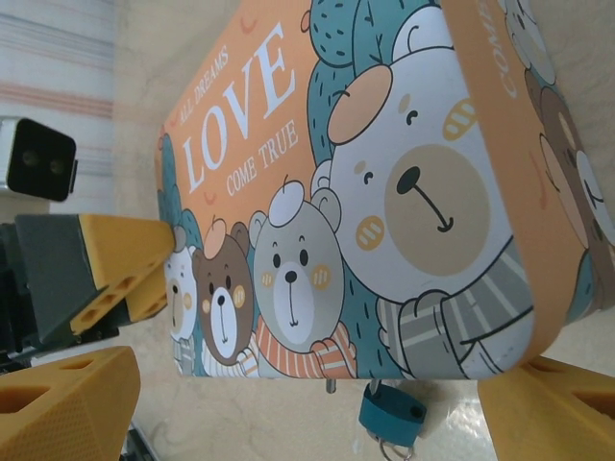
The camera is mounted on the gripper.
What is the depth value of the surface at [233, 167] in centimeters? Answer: 13.6 cm.
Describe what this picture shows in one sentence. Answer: A wrist or gripper camera view of an orange and teal box decorated with cartoon bears and the words "ALL DREAMS LOVE COME TRUE", with a small teal padlock by its edge and yellow and dark gripper-like parts around it.
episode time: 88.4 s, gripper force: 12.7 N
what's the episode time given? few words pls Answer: 88.4 s
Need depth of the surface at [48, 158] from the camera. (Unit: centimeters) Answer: 21.9 cm.
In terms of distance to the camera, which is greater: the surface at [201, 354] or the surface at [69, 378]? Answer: The surface at [201, 354].
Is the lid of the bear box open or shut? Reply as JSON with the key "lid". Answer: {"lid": "shut"}
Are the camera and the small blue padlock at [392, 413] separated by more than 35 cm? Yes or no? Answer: No.
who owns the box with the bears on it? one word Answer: Unknown
